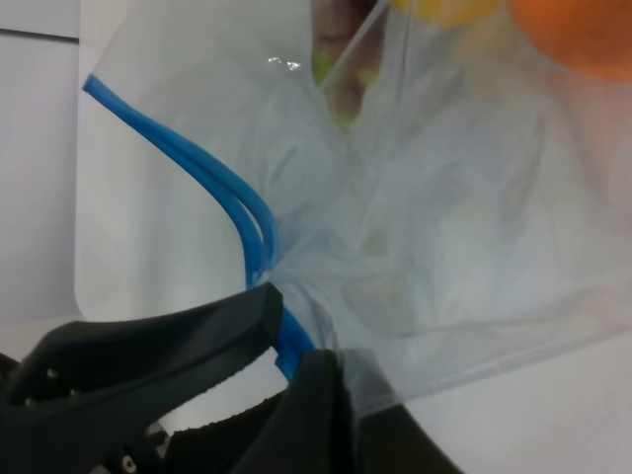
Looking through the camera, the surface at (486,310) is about 27.0 cm away.
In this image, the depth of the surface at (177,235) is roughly 53.4 cm.
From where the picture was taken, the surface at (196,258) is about 50.6 cm away.
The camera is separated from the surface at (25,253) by 77.7 cm.
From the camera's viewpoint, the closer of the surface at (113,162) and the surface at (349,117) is the surface at (349,117).
